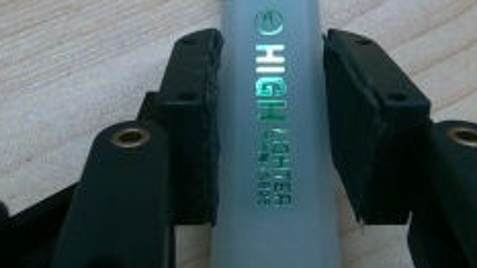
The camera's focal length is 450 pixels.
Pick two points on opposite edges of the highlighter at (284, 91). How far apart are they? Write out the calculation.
Actual size ≈ 2.1 cm
Opposite edges: (222, 91), (324, 91)
Apparent size = 324 − 222 = 102 px
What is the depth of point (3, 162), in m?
0.106
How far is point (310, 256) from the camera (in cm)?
7.7
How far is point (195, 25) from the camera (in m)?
0.121
